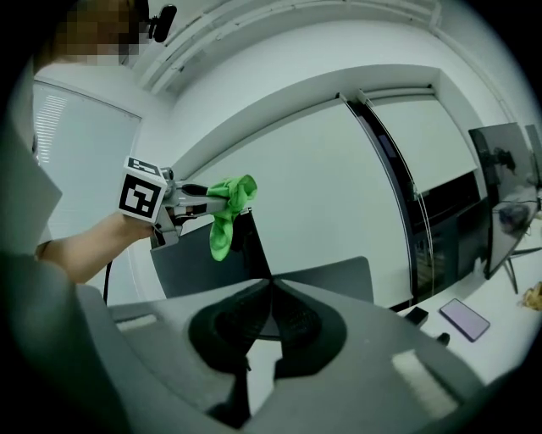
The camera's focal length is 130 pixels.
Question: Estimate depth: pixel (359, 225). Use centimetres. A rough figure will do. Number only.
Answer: 48

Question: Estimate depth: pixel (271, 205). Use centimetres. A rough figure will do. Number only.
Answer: 63

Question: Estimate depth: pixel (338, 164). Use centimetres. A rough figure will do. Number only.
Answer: 52

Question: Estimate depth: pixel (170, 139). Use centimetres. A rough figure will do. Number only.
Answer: 81

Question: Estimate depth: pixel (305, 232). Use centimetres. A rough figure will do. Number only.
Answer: 57

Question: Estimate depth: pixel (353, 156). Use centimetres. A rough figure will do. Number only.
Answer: 50

